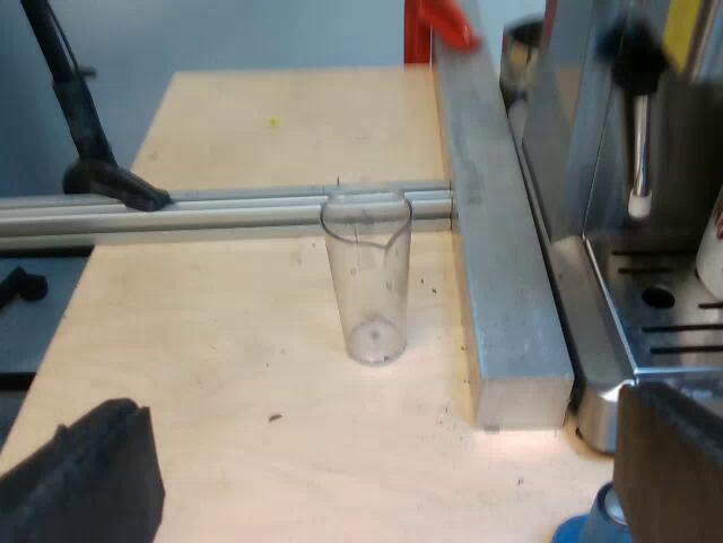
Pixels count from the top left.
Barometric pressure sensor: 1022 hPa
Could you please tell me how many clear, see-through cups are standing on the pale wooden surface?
One
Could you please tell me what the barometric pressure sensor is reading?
1022 hPa
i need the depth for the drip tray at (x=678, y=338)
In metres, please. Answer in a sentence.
In this image, the depth of the drip tray at (x=678, y=338) is roughly 0.366 metres.
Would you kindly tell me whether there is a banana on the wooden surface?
No
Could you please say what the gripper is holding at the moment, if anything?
Nothing
